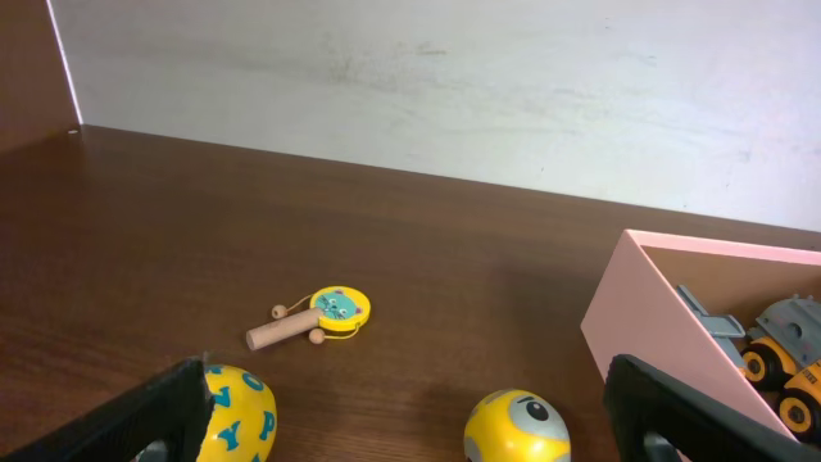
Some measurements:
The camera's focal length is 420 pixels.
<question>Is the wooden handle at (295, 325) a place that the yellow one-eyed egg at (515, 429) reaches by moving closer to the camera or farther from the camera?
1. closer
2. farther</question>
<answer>2.</answer>
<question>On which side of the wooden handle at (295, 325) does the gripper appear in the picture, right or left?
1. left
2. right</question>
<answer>2.</answer>
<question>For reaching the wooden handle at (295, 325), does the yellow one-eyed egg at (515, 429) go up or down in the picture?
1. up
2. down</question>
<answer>1.</answer>
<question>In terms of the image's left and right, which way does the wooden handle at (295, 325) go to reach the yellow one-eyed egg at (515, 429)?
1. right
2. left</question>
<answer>1.</answer>
